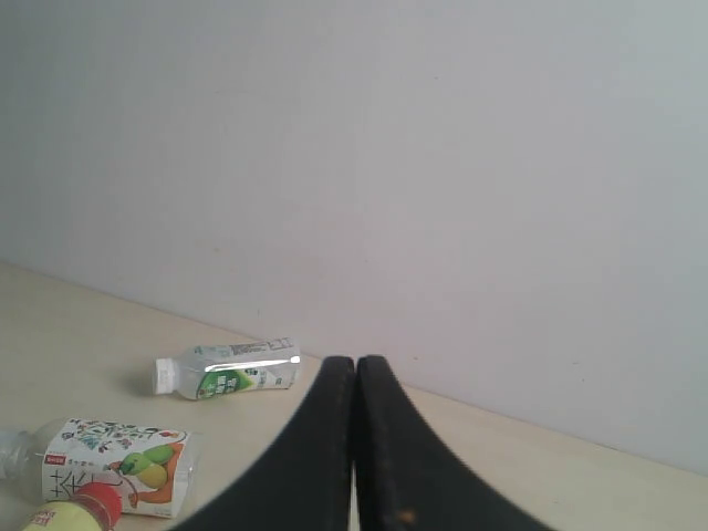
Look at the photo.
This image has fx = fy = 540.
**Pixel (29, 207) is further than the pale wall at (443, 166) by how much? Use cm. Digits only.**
24.3

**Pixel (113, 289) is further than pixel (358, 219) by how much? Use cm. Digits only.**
17.2

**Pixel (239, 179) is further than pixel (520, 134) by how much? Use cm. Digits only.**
13.8

